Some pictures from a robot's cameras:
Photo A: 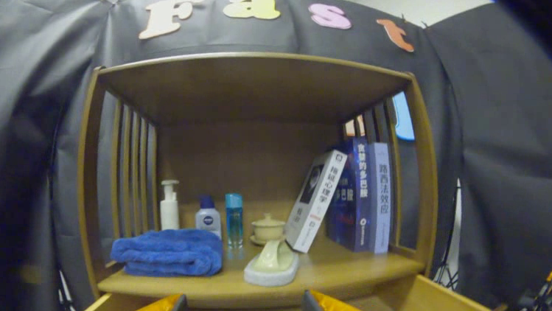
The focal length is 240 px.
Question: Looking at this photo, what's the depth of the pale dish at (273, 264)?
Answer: 30.1 centimetres

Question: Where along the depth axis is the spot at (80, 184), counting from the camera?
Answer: 25.2 centimetres

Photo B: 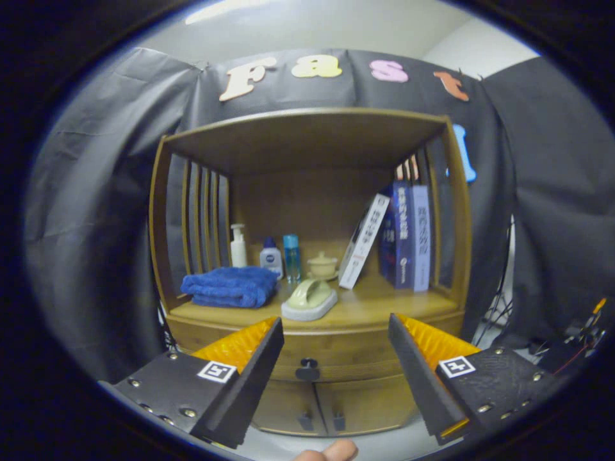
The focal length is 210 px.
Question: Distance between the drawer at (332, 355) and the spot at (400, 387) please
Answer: 18.5 centimetres

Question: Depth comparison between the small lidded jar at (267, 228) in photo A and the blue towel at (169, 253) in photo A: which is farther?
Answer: the small lidded jar

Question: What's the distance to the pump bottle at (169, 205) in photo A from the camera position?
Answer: 51.7 centimetres

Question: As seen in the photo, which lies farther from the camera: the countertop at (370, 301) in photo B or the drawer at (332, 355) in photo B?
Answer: the countertop

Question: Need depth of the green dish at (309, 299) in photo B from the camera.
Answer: 32.9 centimetres

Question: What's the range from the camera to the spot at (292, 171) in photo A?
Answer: 67.8 centimetres

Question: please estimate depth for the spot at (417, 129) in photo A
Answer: 38.7 centimetres

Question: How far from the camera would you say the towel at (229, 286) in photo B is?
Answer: 36.3 centimetres

